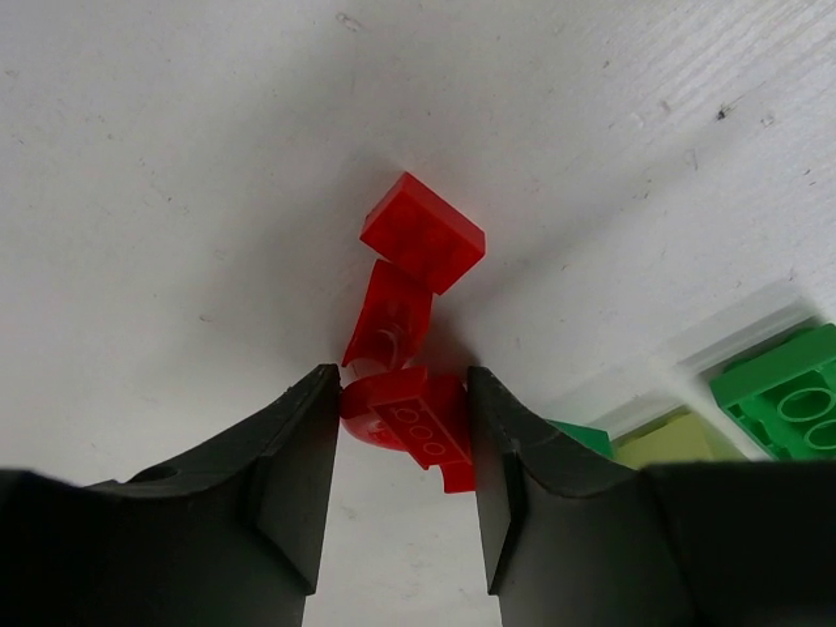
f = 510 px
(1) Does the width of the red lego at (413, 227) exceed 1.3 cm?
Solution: yep
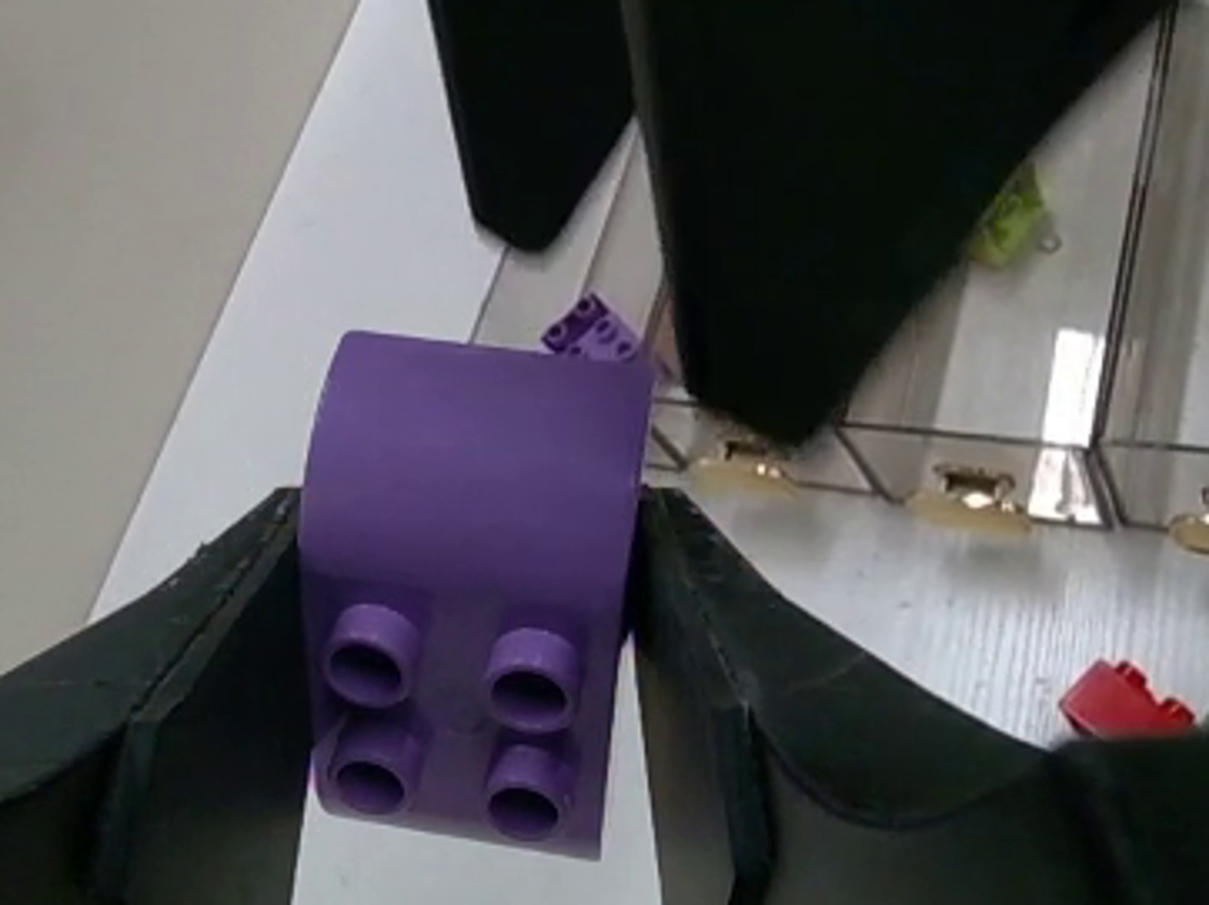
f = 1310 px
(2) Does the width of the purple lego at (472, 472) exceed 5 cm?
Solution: nope
